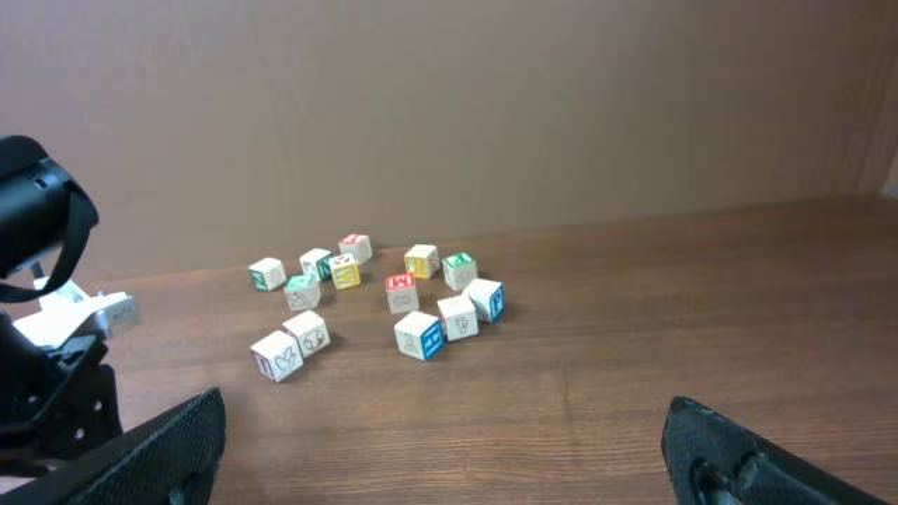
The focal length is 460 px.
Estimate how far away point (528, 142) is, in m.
0.580
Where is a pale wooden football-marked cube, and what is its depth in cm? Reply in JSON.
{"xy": [275, 349], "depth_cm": 40.6}
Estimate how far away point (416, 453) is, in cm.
31.8
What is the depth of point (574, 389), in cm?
35.2
